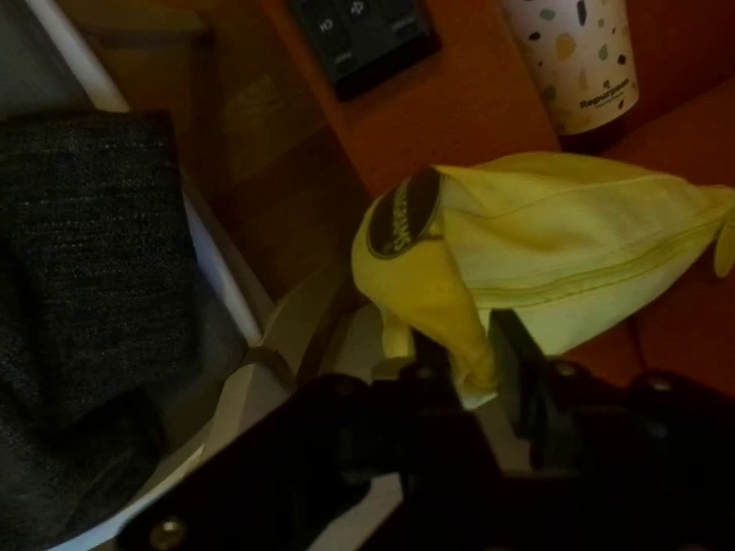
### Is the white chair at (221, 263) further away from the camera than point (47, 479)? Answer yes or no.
yes

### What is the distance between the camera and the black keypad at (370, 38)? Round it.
Close to 21cm.

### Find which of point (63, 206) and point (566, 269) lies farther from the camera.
My answer is point (63, 206).

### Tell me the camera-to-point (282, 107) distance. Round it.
It's roughly 90cm from the lens.

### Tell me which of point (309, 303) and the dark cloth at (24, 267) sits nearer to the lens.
The dark cloth at (24, 267) is closer to the camera.

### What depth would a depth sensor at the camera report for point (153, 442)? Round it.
Approximately 49cm.

